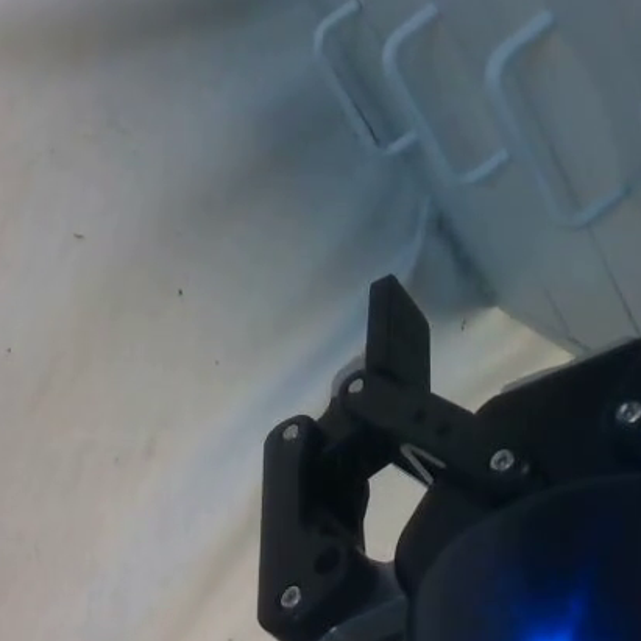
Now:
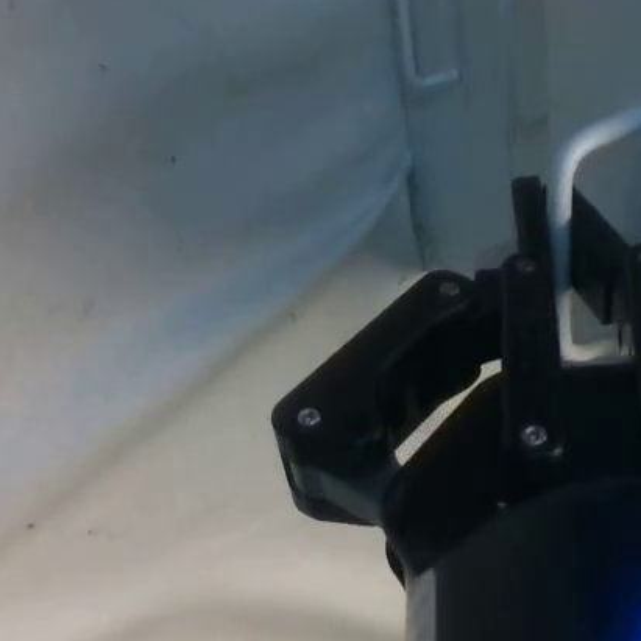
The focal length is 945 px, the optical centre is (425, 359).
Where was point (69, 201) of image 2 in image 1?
[96, 362]
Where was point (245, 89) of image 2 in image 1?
[227, 204]
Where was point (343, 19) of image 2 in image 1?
[304, 102]
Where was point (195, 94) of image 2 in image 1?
[179, 227]
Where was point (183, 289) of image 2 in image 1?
[235, 403]
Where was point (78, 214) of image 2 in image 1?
[109, 370]
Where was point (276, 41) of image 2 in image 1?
[242, 149]
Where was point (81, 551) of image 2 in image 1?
out of view
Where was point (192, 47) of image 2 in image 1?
[160, 186]
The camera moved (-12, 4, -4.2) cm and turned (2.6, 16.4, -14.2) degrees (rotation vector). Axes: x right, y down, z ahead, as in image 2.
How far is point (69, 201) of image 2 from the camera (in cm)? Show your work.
In image 1: (96, 362)
Lens distortion: small
With the camera's turn undone = (96, 362) rotated by (-2.6, -16.4, 14.2) degrees = (-242, 278)
Parallax in x = -242 − 69 = -311 px
Pixels from centre = -242 − 425 = -667 px
Depth = (focal length × move right − pixels from centre × move ahead) / parallax = (945 × (-12) − (-667) × (-4.2)) / (-311) = (-11340 − 2801.4) / (-311) = -14141.4 / (-311) = 45.5 cm
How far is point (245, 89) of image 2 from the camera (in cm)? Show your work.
In image 1: (227, 204)
Lens distortion: small
With the camera's turn undone = (227, 204) rotated by (-2.6, -16.4, 14.2) degrees = (-31, 151)
Parallax in x = -31 − 245 = -276 px
Pixels from centre = -31 − 425 = -456 px
Depth = (focal length × move right − pixels from centre × move ahead) / parallax = (945 × (-12) − (-456) × (-4.2)) / (-276) = (-11340 − 1915.2) / (-276) = -13255.2 / (-276) = 48.0 cm
